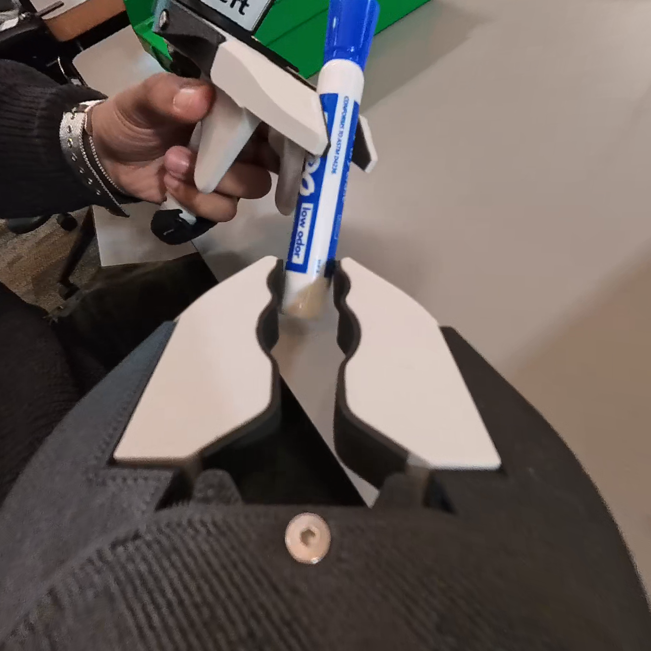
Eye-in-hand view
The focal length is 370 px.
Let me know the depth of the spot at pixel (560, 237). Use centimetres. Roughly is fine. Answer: Roughly 22 cm from the viewpoint.
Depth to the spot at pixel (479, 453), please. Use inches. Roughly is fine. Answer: I'd say 3 in.
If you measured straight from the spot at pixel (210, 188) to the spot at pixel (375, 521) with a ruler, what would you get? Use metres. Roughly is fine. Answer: roughly 0.14 m
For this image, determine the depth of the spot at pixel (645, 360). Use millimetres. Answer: 188 mm or so.
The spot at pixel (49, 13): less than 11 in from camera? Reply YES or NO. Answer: NO
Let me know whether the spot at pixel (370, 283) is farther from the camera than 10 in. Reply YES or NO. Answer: NO
